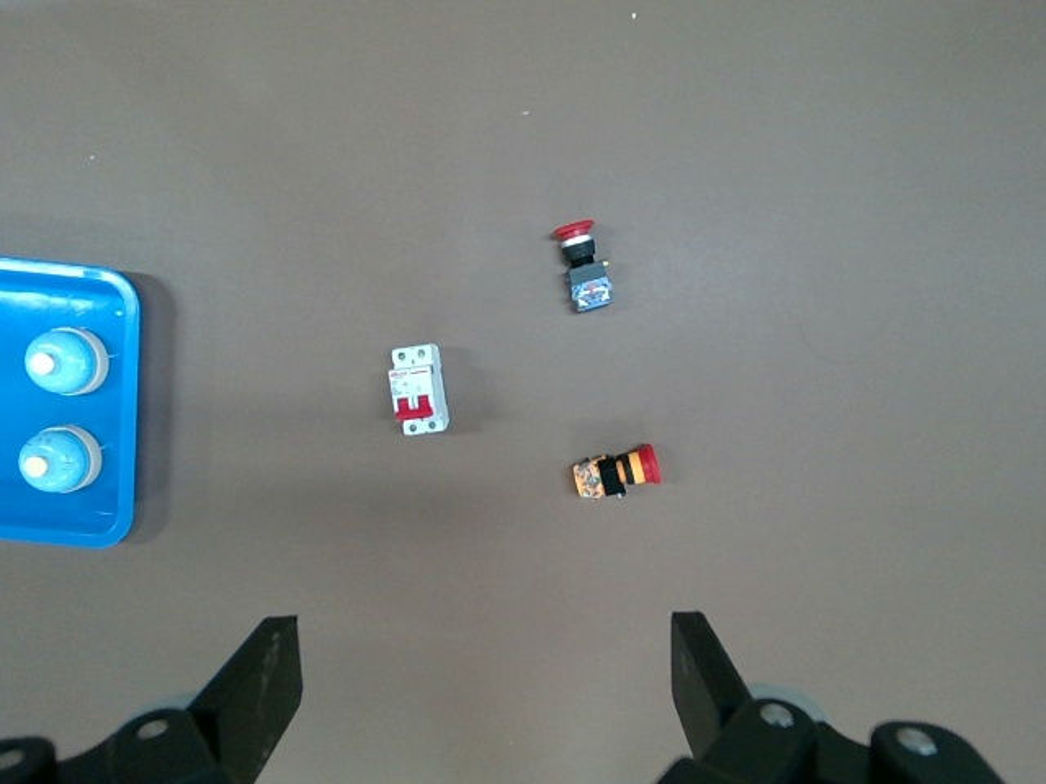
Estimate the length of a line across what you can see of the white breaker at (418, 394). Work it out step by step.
Real size ≈ 7.6 cm
Edges: (411, 347), (424, 433)
Size in the image = sqrt((424 - 411)^2 + (433 - 347)^2) = 87 px
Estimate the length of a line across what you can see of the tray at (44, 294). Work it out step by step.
Real size ≈ 26.1 cm
Edges: (70, 265), (70, 544)
Size in the image = 544 - 265 = 279 px
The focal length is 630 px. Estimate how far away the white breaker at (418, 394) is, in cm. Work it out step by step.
Distance from the camera = focal length * real size / size in the image = 630 * 7.6 / 87 = 55.0 cm
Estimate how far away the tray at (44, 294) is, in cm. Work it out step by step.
Distance from the camera = focal length * real size / size in the image = 630 * 26.1 / 279 = 58.9 cm
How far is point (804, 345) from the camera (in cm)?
58.9
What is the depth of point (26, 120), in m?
0.58
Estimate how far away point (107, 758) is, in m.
0.10
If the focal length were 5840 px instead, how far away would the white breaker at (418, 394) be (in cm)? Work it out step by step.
Distance from the camera = focal length * real size / size in the image = 5840 * 7.6 / 87 = 510.2 cm
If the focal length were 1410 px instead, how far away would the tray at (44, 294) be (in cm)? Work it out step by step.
Distance from the camera = focal length * real size / size in the image = 1410 * 26.1 / 279 = 131.9 cm
